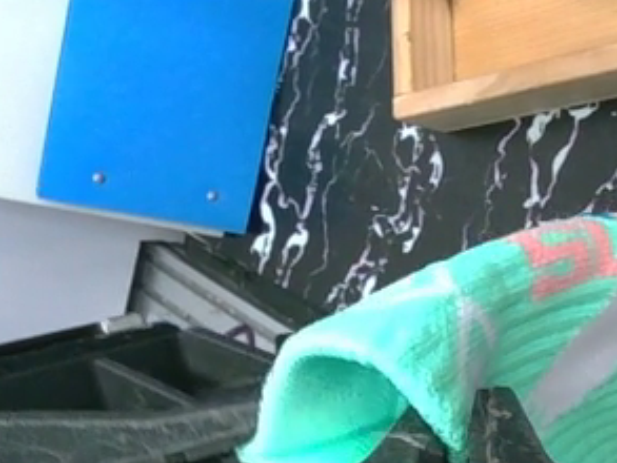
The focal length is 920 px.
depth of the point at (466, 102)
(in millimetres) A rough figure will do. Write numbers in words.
five hundred seventy-four millimetres

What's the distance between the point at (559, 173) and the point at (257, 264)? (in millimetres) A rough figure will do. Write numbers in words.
three hundred three millimetres

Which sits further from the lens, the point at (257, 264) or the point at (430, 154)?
the point at (257, 264)

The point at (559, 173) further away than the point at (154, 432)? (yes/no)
yes

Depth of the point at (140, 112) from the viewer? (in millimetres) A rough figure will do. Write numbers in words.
seven hundred sixty-two millimetres

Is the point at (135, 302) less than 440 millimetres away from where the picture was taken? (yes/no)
no

